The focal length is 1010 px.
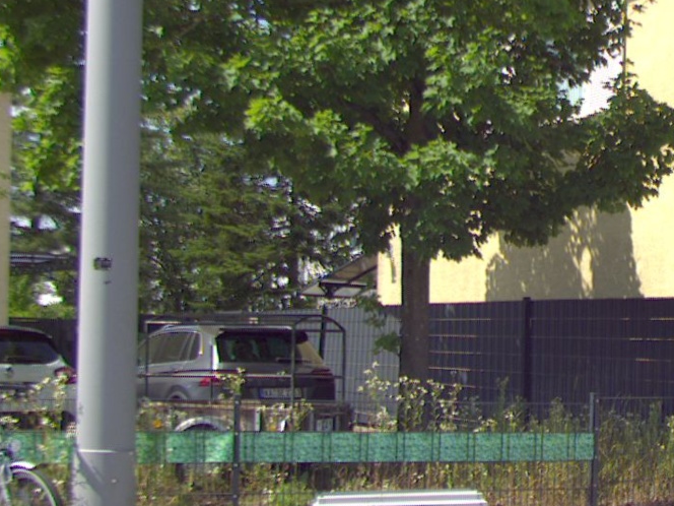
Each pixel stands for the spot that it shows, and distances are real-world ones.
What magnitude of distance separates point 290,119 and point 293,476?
9.66 ft

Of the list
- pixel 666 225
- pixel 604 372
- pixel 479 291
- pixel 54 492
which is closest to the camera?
pixel 54 492

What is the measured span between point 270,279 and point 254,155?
27.1 metres

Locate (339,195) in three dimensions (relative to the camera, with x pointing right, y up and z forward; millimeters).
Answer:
(46, 540, 10282)

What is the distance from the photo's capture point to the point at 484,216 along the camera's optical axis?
8603 mm

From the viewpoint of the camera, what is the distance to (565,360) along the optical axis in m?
10.7

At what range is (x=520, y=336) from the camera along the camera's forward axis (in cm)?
1148

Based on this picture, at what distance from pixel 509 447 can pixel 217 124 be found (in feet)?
13.7

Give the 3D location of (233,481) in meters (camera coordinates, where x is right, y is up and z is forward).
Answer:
(-0.78, -1.69, 8.00)

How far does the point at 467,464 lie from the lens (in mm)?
7794

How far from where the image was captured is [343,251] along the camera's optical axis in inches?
385

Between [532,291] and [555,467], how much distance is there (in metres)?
6.66

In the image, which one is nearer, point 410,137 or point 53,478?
point 53,478

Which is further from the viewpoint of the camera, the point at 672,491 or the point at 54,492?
the point at 672,491

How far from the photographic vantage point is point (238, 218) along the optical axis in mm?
37600

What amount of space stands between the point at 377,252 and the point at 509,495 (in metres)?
2.97

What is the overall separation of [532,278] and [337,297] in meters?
5.39

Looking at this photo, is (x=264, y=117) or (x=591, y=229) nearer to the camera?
(x=264, y=117)

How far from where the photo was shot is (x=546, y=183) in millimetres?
8838

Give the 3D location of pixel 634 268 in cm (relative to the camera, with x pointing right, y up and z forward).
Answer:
(364, -15, 1208)

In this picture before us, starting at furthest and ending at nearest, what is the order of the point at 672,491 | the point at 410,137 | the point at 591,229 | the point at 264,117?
the point at 591,229 → the point at 410,137 → the point at 264,117 → the point at 672,491

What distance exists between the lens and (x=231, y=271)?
1411 inches

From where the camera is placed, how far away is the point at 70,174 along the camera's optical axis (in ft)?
168
